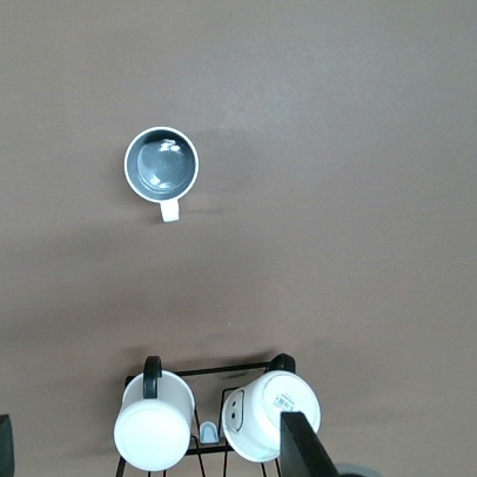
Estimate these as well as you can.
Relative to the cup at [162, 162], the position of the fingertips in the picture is lower.
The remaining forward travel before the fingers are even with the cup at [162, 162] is 41.3 centimetres.
